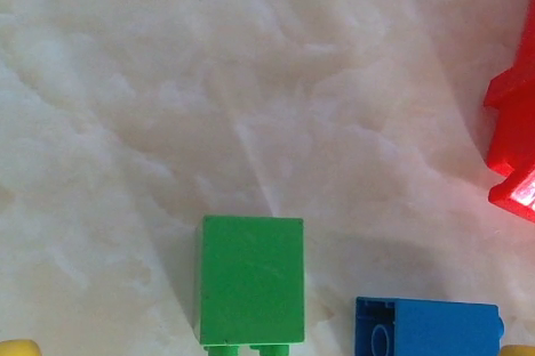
In reality, the green brick located at (253, 285) is 3.2 cm wide.
The blue brick located at (426, 349) lies at a distance from the green brick located at (253, 285) of about 6.0 cm.
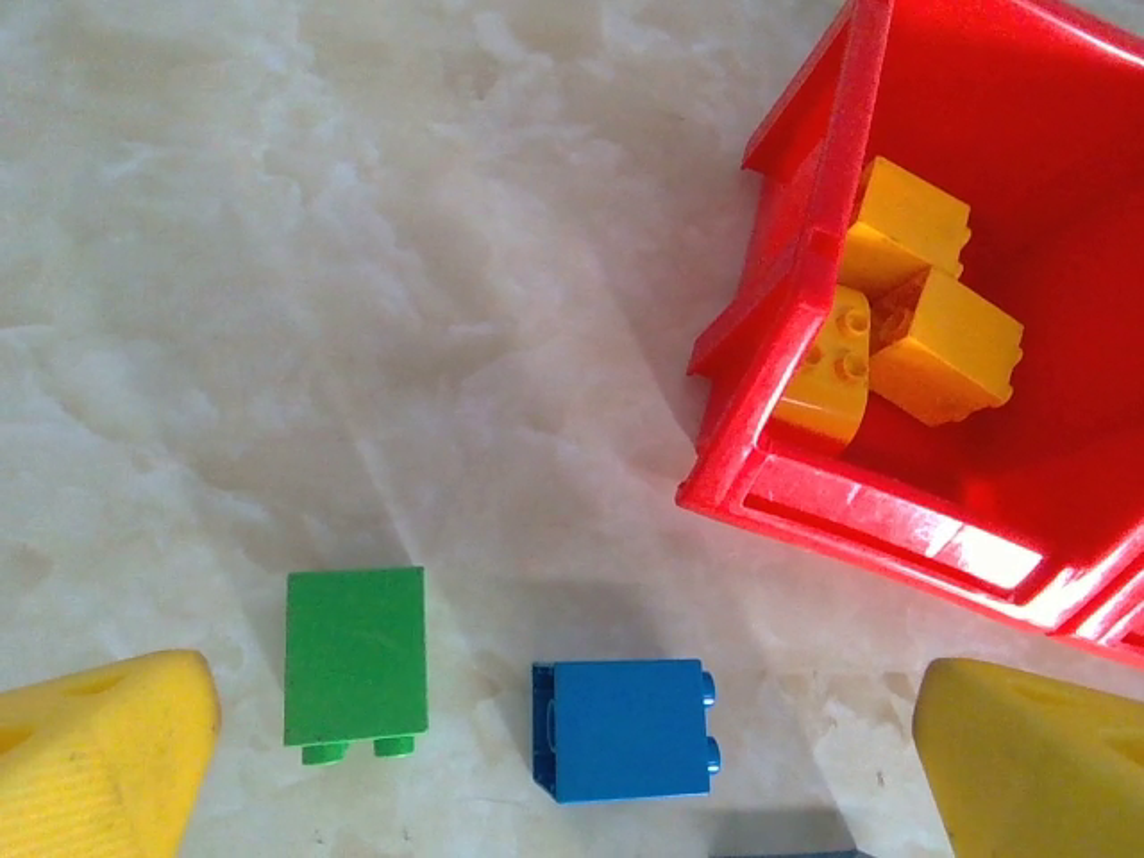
In reality, the blue brick located at (626, 726) is 3.2 cm wide.
The green brick located at (354, 680) lies at a distance from the blue brick located at (626, 726) of about 6.5 cm.
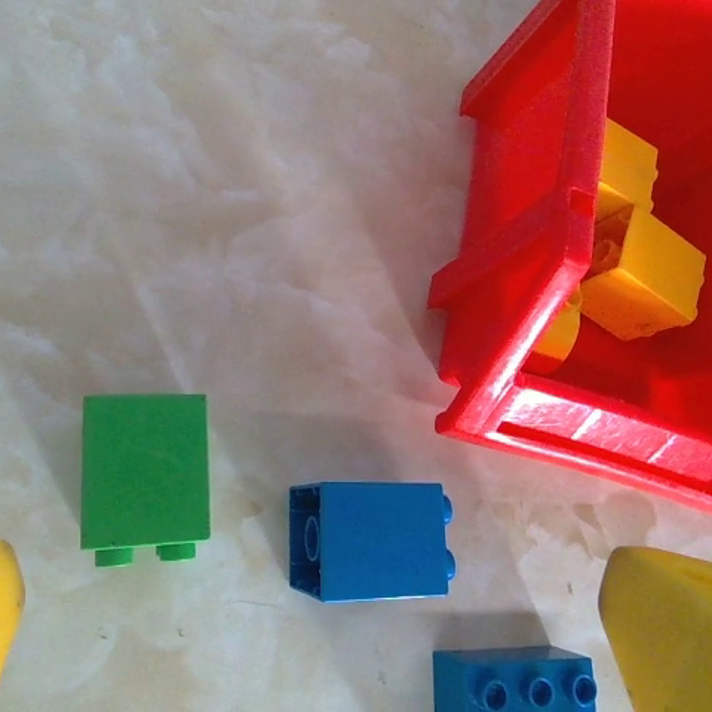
The blue brick located at (371, 539) lies at a distance from the green brick located at (146, 472) of about 6.4 cm.
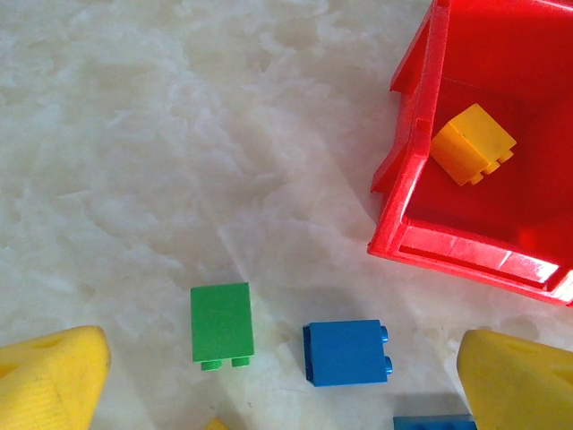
The yellow lego located at (471, 142) lies at a distance from the blue lego located at (346, 352) of about 15.5 cm.
